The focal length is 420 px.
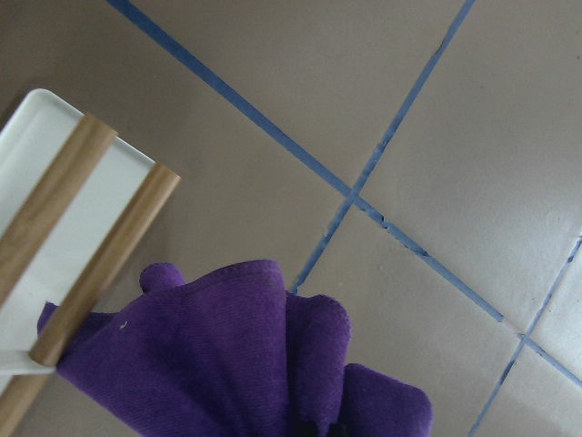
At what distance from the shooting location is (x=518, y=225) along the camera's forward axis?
552mm

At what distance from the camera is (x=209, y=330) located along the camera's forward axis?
0.171 meters

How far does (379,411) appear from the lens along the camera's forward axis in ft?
0.522

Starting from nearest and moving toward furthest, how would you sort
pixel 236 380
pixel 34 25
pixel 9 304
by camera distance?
pixel 236 380
pixel 34 25
pixel 9 304

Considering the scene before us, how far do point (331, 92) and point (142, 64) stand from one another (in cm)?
16.2

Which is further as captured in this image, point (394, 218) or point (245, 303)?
point (394, 218)

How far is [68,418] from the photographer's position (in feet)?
1.092

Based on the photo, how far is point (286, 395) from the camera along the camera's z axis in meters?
0.157

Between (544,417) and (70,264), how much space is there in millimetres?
764

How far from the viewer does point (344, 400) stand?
0.537 ft

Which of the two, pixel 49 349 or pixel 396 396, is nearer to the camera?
pixel 396 396

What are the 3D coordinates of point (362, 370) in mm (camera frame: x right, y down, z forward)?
(29, 61, 173)

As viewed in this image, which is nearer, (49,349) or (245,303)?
(245,303)

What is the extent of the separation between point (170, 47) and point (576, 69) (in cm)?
51.1

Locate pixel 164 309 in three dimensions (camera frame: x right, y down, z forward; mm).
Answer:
(-54, 38, 181)

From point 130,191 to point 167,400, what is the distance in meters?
0.191

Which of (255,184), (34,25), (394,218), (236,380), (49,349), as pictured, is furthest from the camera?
(394,218)

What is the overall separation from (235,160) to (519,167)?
376mm

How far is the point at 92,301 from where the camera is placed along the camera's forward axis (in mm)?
203

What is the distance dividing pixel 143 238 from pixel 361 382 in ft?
0.728

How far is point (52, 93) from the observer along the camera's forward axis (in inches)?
11.02

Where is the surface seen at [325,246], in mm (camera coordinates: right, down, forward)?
(33, 25, 414)

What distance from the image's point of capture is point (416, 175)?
44.8 centimetres
